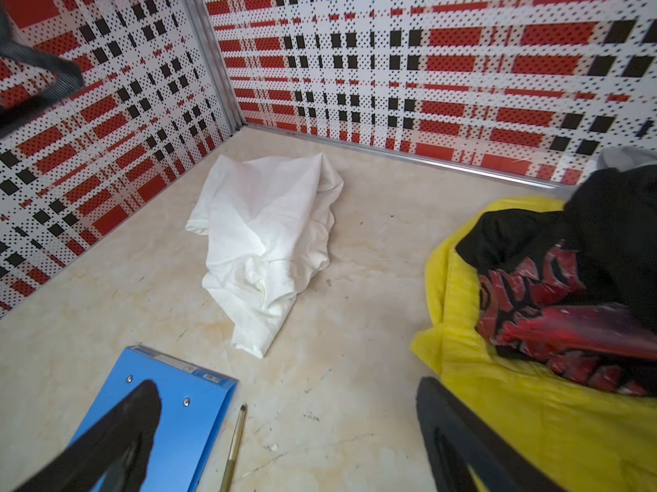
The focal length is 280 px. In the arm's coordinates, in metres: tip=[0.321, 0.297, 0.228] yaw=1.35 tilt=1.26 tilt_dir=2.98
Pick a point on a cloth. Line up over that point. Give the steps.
Cloth: pixel (263, 216)
Going straight down, the gripper lands at: (336, 481)
Error right in the image ≈ -0.057 m
Error up in the image ≈ 0.243 m
Image right, in the arm's axes = (cos(yaw), sin(yaw)) = (cos(1.35), sin(1.35)) = (0.219, 0.976)
Image up, in the arm's axes = (-sin(yaw), cos(yaw)) = (-0.976, 0.219)
Move = error right × image right + error up × image up = -0.057 × (0.219, 0.976) + 0.243 × (-0.976, 0.219) = (-0.250, -0.002) m
Goal = tip + move = (0.321, 0.297) + (-0.250, -0.002) = (0.071, 0.295) m
Length of the move = √((-0.250)² + (-0.002)²) = 0.250 m
Lined up before moving (within 0.02 m)? 0.250 ≥ 0.02, so no
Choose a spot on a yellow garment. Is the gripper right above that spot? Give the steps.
Yellow garment: pixel (600, 439)
Going straight down, the gripper lands at: (336, 481)
Error right in the image ≈ 0.178 m
Error up in the image ≈ 0.007 m
Image right, in the arm's axes = (cos(yaw), sin(yaw)) = (cos(1.35), sin(1.35)) = (0.219, 0.976)
Image up, in the arm's axes = (-sin(yaw), cos(yaw)) = (-0.976, 0.219)
Move = error right × image right + error up × image up = 0.178 × (0.219, 0.976) + 0.007 × (-0.976, 0.219) = (0.032, 0.175) m
Goal = tip + move = (0.321, 0.297) + (0.032, 0.175) = (0.353, 0.472) m
Length of the move = √(0.032² + 0.175²) = 0.178 m
Lined up (within 0.02 m)? 0.178 ≥ 0.02, so no
